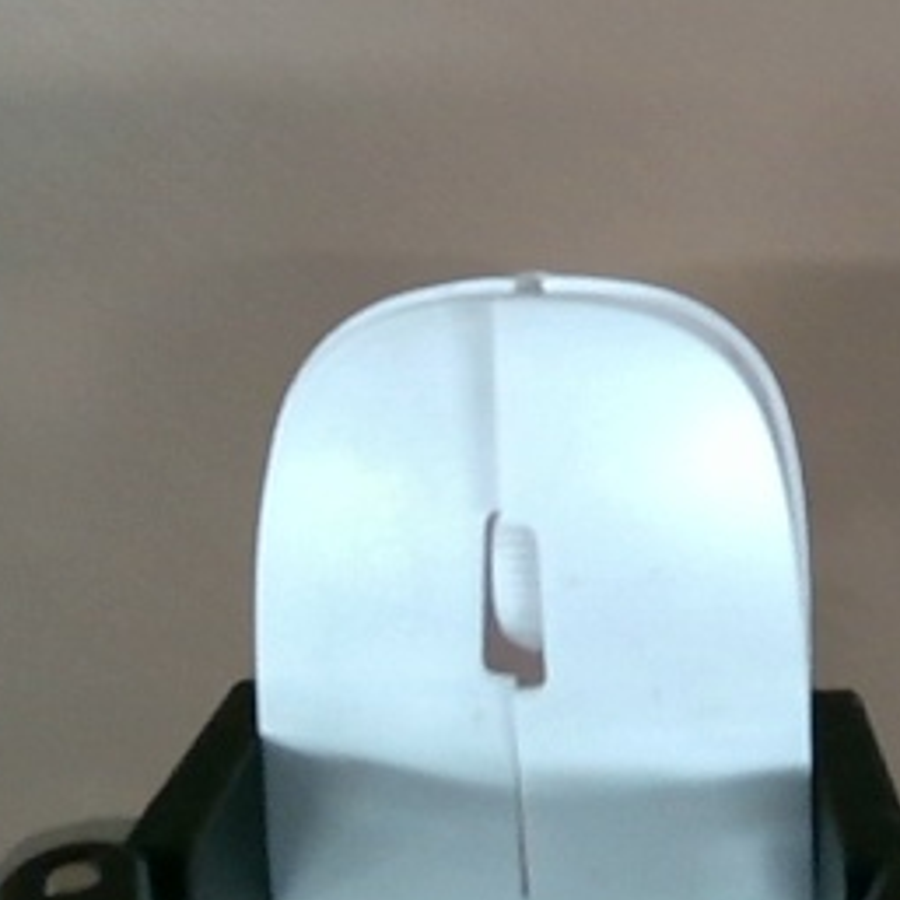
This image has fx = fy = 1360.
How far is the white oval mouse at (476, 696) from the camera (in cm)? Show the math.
True size ≈ 5.4 cm
Edge pixels: (261, 699), (807, 692)
Size in pixels = √((807 − 261)² + (699 − 692)²) = 546 px
Depth = focal length × true size / size in pixels = 1360 × 5.4 / 546 = 13.5 cm
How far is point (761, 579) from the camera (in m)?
0.127
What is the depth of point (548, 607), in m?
0.128
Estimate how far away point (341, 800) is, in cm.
13.4
